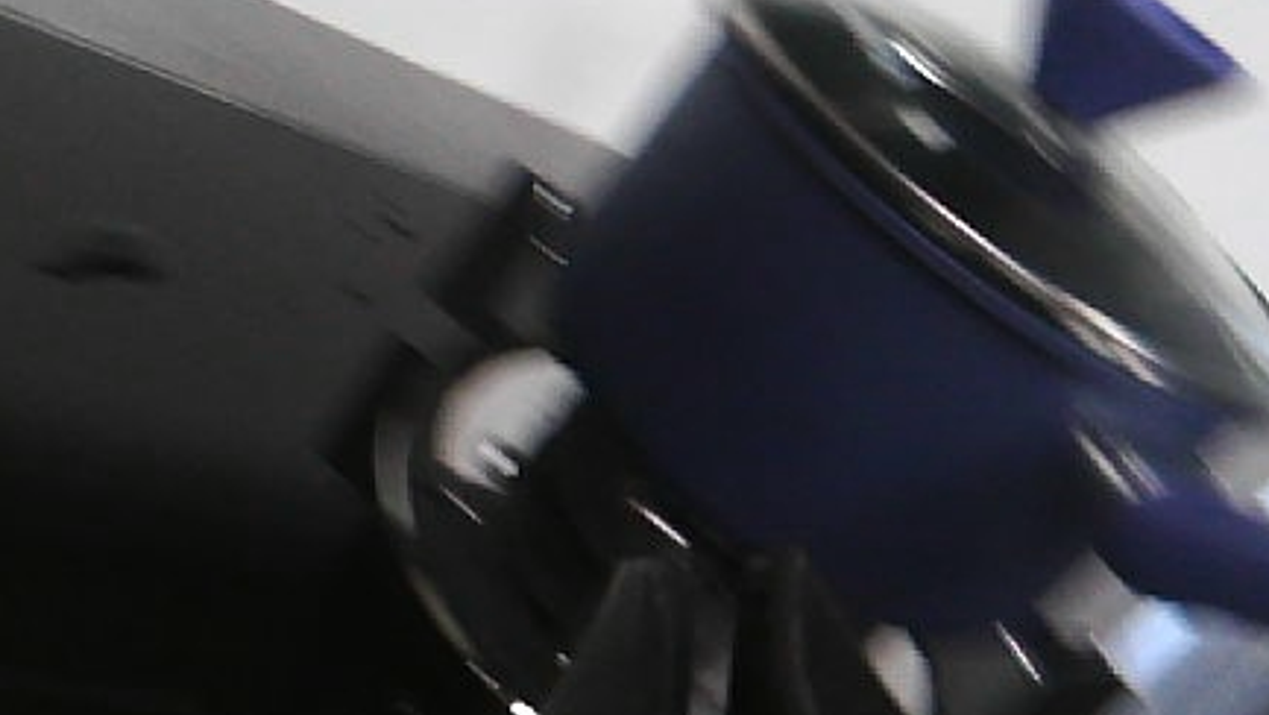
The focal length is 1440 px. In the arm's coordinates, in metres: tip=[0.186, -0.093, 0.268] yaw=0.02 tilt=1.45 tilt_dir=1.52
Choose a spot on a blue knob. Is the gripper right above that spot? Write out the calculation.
Blue knob: at (1126, 33)
Spot straight below the gripper: below the image
Offset right in the image ≈ 0.087 m
Offset up in the image ≈ 0.206 m
Image right, in the arm's axes = (cos(yaw), sin(yaw)) = (cos(0.02), sin(0.02)) = (1.000, 0.020)
Image up, in the arm's axes = (-sin(yaw), cos(yaw)) = (-0.020, 1.000)
Move = offset right · image right + offset up · image up = 0.087 · (1.000, 0.020) + 0.206 · (-0.020, 1.000) = (0.083, 0.208) m
Target = tip + move = (0.186, -0.093) + (0.083, 0.208) = (0.269, 0.115) m
Length of the move = √(0.083² + 0.208²) = 0.224 m
Lined up (within 0.02 m)? 0.224 ≥ 0.02, so no
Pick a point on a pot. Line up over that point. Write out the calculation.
Pot: at (804, 341)
Spot straight below the gripper: below the image
Offset right in the image ≈ 0.047 m
Offset up in the image ≈ 0.148 m
Image right, in the arm's axes = (cos(yaw), sin(yaw)) = (cos(0.02), sin(0.02)) = (1.000, 0.020)
Image up, in the arm's axes = (-sin(yaw), cos(yaw)) = (-0.020, 1.000)
Move = offset right · image right + offset up · image up = 0.047 · (1.000, 0.020) + 0.148 · (-0.020, 1.000) = (0.044, 0.149) m
Target = tip + move = (0.186, -0.093) + (0.044, 0.149) = (0.230, 0.056) m
Length of the move = √(0.044² + 0.149²) = 0.155 m
Lined up already (within 0.02 m)? 0.155 ≥ 0.02, so no
